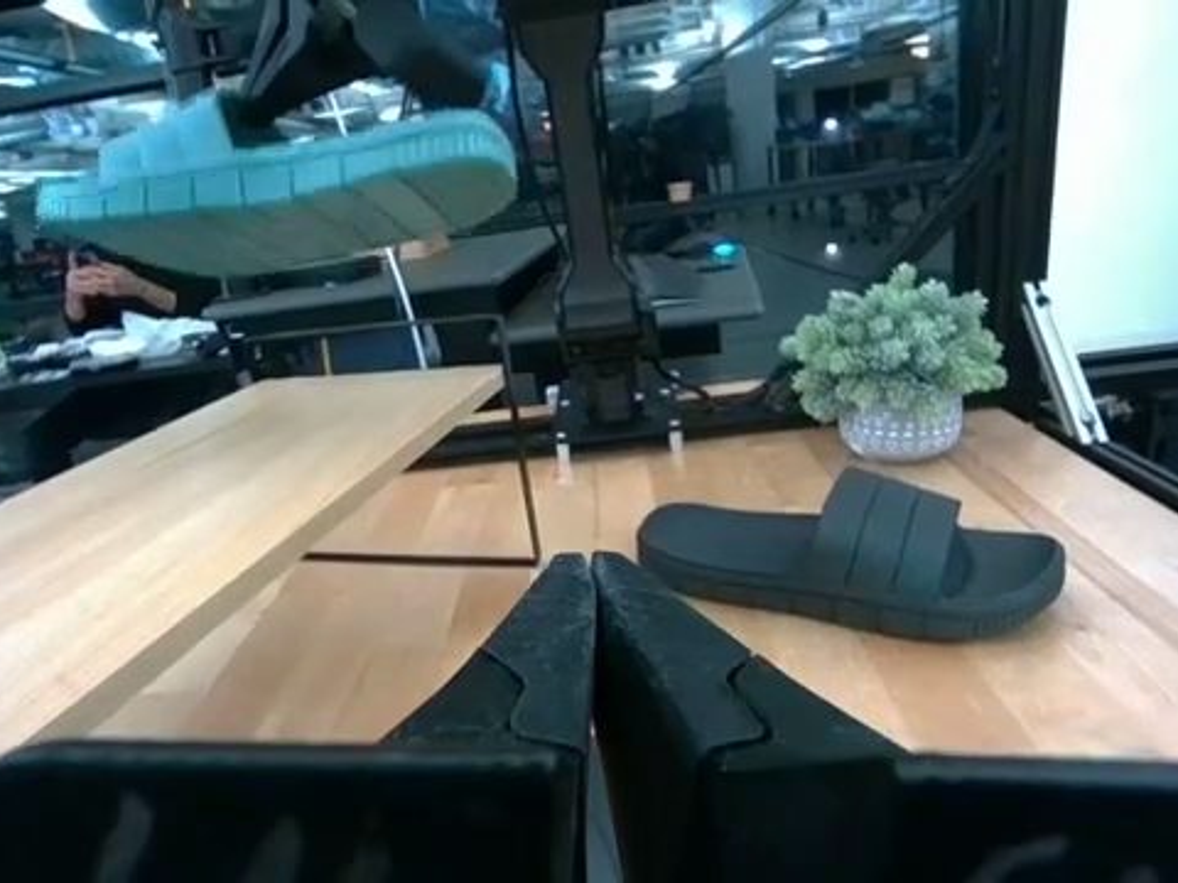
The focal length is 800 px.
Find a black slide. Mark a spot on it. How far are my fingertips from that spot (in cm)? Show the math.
Where the fingertips would meet: pixel (591, 589), depth ≈ 11.0 cm
Black slide: pixel (872, 565), depth ≈ 42.3 cm
Forward = object depth − fingertip depth = 42.3 − 11.0 = 31.3 cm
Right of the fingertips ≈ 18.0 cm
Down from the fingertips ≈ 4.2 cm
Distance = √(forward² + right² + down²) = √(31.3² + 18.0² + 4.2²) = 36.4 cm
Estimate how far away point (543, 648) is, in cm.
7.4
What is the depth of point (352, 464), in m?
0.380
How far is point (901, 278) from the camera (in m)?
0.619
